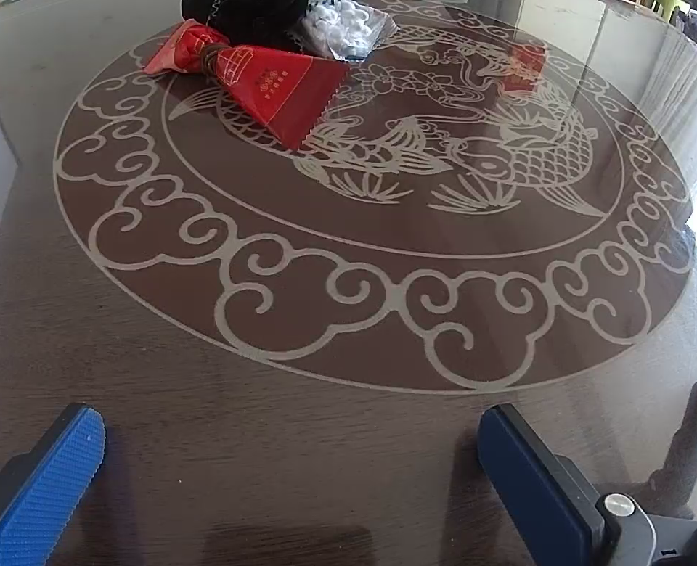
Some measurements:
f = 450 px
the spot at pixel (160,197) vs the table located at (371,345), which is further away
the spot at pixel (160,197)
